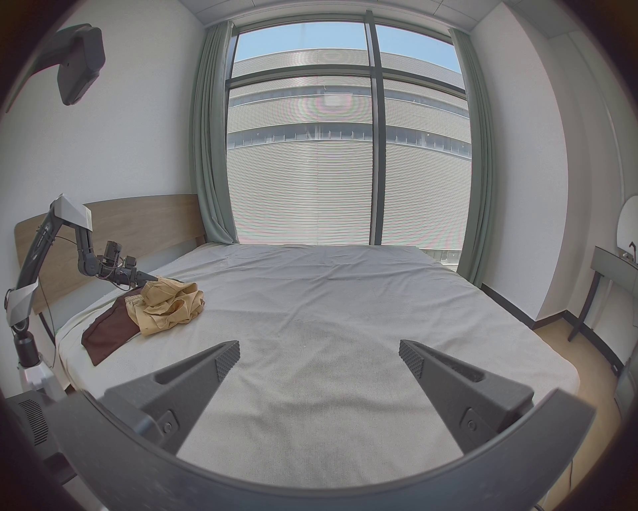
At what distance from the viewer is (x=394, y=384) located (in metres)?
0.295

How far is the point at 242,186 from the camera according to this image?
1.427m

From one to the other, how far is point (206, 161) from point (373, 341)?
1710 mm

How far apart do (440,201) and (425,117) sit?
78.9cm

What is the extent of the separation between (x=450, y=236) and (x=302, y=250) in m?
1.410

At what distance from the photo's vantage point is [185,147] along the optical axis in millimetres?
1178

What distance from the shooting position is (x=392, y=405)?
249mm

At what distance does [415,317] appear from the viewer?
1.691 feet

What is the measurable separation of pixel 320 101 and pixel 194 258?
167.4 centimetres

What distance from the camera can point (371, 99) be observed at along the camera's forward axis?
3.928ft

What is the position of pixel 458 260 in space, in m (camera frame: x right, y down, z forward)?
(1.444, 0.052, 1.474)

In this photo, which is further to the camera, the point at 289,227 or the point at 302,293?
the point at 289,227

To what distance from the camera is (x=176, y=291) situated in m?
0.504

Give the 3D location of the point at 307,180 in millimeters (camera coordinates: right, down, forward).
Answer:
(-99, -654, 1434)

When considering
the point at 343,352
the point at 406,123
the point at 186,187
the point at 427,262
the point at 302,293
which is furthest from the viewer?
the point at 186,187

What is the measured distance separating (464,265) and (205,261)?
217.0 cm

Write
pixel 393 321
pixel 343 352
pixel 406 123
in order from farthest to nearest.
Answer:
1. pixel 406 123
2. pixel 393 321
3. pixel 343 352

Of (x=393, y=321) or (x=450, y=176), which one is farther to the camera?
(x=450, y=176)

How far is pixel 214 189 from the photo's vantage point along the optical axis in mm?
1312

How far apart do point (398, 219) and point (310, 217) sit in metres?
0.778

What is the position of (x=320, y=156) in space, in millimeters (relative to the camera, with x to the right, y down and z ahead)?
(20, -861, 1373)

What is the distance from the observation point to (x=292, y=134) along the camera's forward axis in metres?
1.309

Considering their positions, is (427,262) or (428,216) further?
(428,216)
